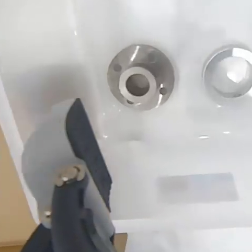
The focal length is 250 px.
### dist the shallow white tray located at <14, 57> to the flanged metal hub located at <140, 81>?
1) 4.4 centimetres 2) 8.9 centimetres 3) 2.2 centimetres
2)

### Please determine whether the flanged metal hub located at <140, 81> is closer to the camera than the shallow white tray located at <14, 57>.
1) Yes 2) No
2)

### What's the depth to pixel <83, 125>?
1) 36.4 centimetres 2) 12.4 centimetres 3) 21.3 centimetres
2)

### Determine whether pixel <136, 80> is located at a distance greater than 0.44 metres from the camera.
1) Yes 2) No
2)

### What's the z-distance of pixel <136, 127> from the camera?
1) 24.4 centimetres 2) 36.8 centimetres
1)

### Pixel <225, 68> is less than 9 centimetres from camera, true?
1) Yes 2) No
2)

